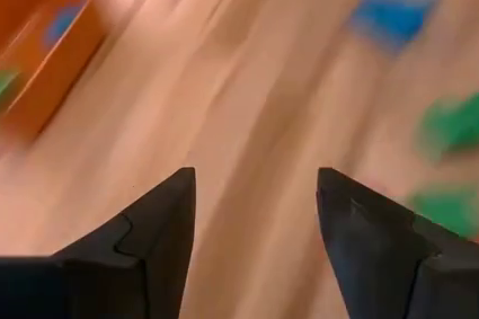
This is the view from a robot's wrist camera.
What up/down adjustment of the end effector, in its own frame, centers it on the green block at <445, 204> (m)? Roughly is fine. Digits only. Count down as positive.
0.07
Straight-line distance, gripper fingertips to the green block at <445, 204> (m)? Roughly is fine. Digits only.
0.18
